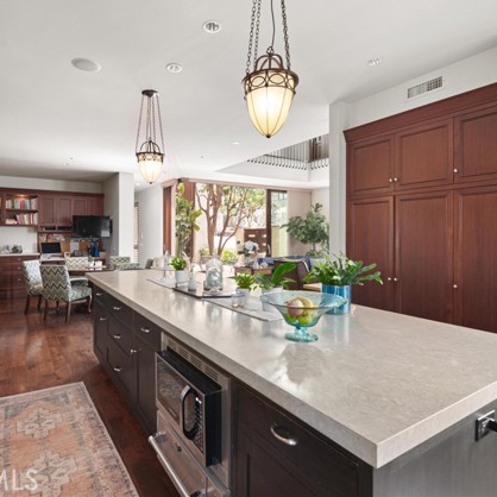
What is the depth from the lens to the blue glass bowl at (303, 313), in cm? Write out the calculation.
Opposite edges: (260, 297), (347, 302)
True size parallel to the image plane ≈ 32.4 cm
Apparent size = sqrt((347 - 260)^2 + (302 - 297)^2) = 87 px
Focal length ≈ 350 px
Distance from the camera = focal length * true size / apparent size = 350 * 32.4 / 87 = 130.3 cm
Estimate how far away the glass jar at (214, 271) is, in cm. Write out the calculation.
Opposite edges: (213, 254), (213, 293)
True size parallel to the image plane ≈ 27.1 cm
Apparent size = 293 - 254 = 39 px
Distance from the camera = focal length * true size / apparent size = 350 * 27.1 / 39 = 243.2 cm
